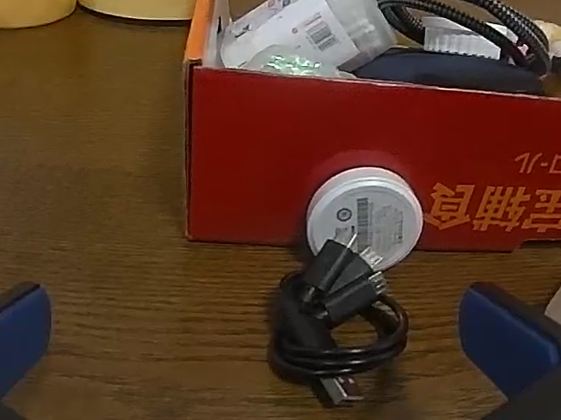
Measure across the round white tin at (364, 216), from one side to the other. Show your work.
Actual size ≈ 3.0 cm
Edge pixels: (356, 250), (378, 168)
Apparent size = √((378 − 356)² + (250 − 168)²) = 85 px
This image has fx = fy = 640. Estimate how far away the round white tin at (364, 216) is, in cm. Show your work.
Distance = focal length × actual size / apparent size = 640 × 3.0 / 85 = 22.6 cm
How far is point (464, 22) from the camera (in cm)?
27.3
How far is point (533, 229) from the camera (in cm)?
23.5
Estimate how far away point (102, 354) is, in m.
0.184
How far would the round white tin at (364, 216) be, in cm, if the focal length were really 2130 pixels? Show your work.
Distance = focal length × actual size / apparent size = 2130 × 3.0 / 85 = 75.2 cm
